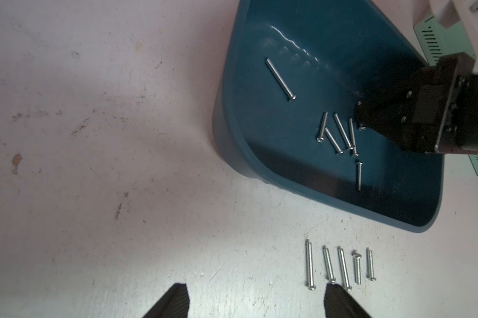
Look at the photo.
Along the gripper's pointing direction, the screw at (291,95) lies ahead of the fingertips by 15.2 centimetres.
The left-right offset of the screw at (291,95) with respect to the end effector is 3.7 centimetres to the right.
